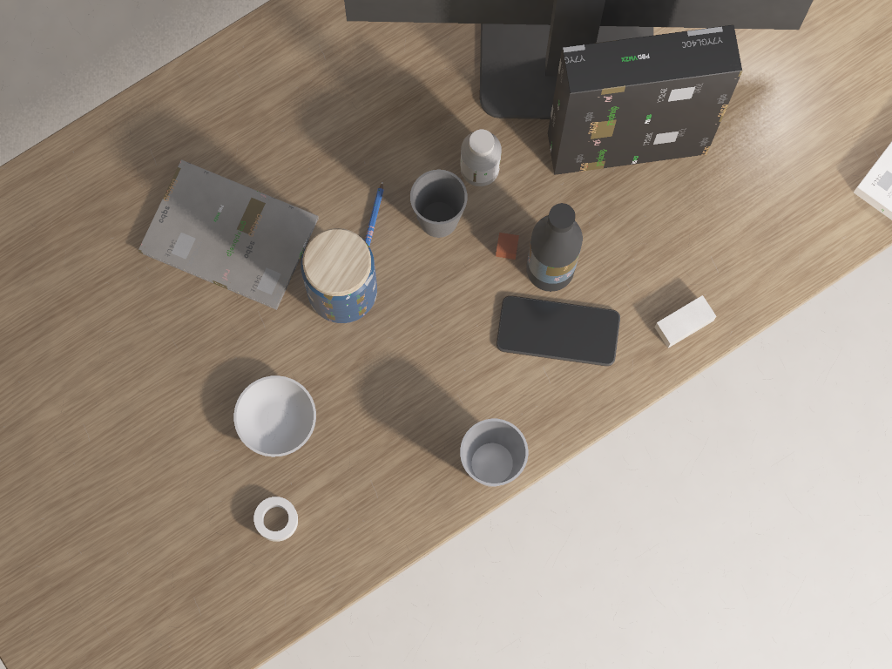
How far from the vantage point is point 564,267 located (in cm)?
231.8

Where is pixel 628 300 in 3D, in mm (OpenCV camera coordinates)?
(225, -41, 2423)

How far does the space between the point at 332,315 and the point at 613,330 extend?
34.5cm

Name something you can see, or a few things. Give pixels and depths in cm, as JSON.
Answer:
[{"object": "block", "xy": [507, 246], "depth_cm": 241.2}, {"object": "book", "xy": [228, 234], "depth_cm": 242.8}]

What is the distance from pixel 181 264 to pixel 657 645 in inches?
42.30

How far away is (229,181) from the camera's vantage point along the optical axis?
244.4 cm

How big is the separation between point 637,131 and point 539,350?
0.961 feet

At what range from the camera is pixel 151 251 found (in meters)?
2.42

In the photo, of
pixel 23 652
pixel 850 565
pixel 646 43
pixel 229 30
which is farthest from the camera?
pixel 850 565

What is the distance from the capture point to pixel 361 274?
2281mm

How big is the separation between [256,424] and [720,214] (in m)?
0.63

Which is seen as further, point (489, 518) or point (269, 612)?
point (489, 518)

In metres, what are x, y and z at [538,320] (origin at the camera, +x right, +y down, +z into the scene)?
(0.114, -0.018, 2.409)

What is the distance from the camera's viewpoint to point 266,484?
2.37 m

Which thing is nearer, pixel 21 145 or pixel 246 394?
pixel 246 394

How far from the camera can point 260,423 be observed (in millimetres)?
2383

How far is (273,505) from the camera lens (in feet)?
7.71

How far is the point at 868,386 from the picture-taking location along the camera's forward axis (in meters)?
3.15
